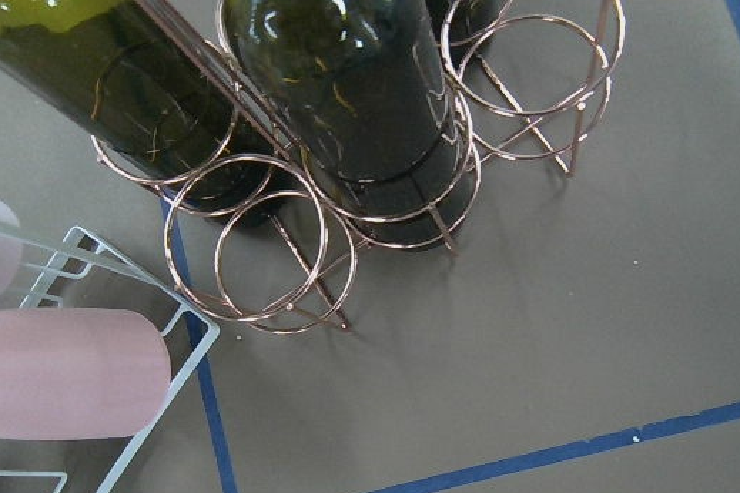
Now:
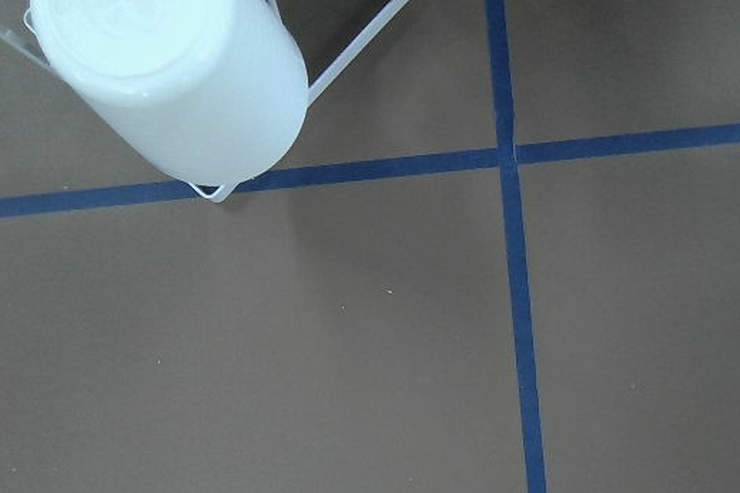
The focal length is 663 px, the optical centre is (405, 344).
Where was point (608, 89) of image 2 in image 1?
[305, 469]
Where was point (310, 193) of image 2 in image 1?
out of view
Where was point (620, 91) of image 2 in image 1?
[315, 470]
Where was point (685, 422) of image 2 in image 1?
out of view
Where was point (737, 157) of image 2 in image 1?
out of view
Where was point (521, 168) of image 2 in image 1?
out of view
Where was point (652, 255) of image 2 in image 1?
out of view
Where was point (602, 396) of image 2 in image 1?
out of view
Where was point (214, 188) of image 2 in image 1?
out of view
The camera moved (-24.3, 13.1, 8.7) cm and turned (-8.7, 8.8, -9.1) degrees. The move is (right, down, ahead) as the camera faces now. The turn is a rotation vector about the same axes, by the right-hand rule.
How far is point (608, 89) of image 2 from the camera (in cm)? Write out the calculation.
Same point in image 1: (305, 469)
Lens distortion: small
Without the rotation = (305, 469) rotated by (8.7, -8.8, 9.1) degrees = (189, 344)
Disparity in x = 189 - 608 = -419 px
Pixels from centre = 189 - 405 = -216 px
Depth = (focal length × move right - pixels from centre × move ahead) / disparity = (663 × (-24.3) - (-216) × 8.7) / (-419) = (-16110.9 - (-1879.2)) / (-419) = -14231.7 / (-419) = 34.0 cm
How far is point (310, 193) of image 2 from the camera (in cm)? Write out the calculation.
Same point in image 1: out of view, so can't triangulate
Depth ≈ 34.3 cm
